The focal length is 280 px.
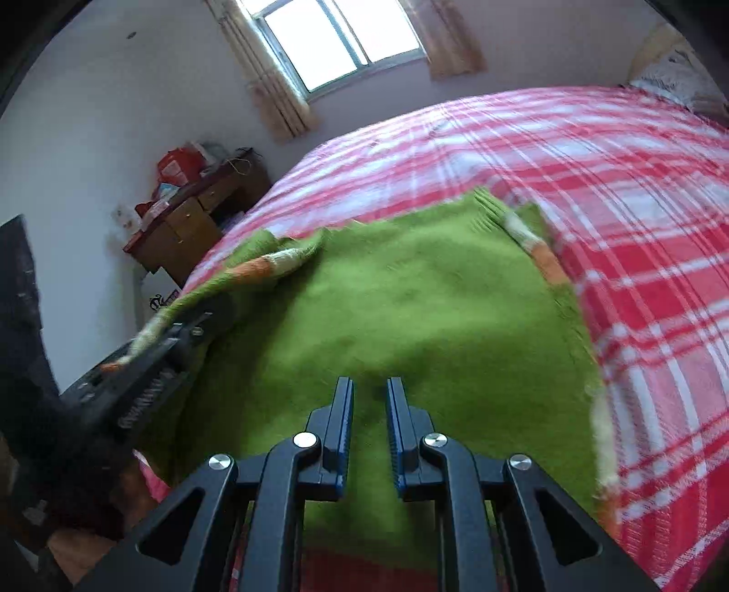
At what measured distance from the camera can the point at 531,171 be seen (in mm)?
252

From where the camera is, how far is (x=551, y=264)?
141mm

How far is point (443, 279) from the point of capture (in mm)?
159

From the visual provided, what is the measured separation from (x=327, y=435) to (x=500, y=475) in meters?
0.054

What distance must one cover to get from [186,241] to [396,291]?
1677mm

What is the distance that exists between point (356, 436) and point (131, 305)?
204.4 cm

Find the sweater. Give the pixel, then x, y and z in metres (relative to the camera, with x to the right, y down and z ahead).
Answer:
(410, 300), at (0.024, -0.006, 0.157)

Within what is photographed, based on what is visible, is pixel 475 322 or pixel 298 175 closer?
pixel 475 322

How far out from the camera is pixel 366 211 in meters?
0.324

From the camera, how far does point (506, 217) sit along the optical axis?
18.5 cm

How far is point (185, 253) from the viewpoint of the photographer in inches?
54.48

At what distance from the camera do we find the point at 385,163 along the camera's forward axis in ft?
1.507

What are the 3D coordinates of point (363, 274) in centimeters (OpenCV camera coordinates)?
(-0.3, -2.6, 19.7)

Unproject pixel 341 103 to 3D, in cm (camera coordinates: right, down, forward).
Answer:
(-19.1, -151.6, 162.1)

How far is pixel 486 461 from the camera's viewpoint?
0.229ft

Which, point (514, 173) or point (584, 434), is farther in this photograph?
point (514, 173)

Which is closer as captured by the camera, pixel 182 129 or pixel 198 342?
pixel 198 342

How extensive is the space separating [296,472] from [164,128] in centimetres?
283.8
